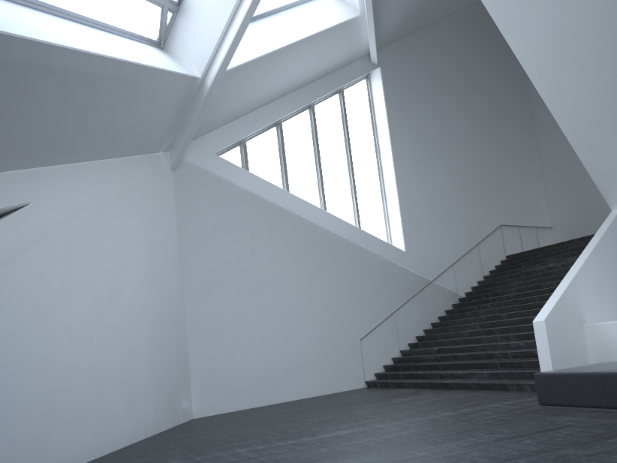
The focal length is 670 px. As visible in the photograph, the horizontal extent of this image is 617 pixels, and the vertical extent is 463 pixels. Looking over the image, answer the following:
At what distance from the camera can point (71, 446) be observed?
9182 millimetres

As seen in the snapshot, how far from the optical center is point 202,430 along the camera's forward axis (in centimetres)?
1197

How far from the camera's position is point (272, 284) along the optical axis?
54.0ft

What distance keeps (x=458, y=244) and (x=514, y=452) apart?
15313 millimetres

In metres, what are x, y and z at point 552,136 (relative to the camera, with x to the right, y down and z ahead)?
(9.29, -3.63, 25.38)

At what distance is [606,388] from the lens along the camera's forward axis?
8037 mm

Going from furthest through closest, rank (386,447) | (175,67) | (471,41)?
(471,41)
(175,67)
(386,447)

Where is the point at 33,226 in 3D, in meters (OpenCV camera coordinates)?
(-3.74, -0.06, 9.08)

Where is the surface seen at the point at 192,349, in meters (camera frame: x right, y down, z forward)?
(-2.56, 2.61, 14.71)

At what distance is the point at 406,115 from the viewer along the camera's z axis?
21205 millimetres

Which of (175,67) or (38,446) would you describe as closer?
(38,446)

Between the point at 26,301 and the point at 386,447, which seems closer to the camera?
the point at 386,447

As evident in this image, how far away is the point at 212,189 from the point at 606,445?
11.2 m

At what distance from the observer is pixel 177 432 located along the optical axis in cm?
1206

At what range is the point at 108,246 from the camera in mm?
11274

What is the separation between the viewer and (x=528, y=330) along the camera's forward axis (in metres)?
15.2

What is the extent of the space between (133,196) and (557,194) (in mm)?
17880

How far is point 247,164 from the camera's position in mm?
17357

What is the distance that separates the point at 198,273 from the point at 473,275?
1030 centimetres

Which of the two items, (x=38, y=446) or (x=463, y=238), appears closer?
(x=38, y=446)

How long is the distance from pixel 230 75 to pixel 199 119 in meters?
1.31

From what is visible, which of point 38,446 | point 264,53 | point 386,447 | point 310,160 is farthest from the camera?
point 310,160

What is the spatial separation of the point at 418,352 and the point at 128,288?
904 cm
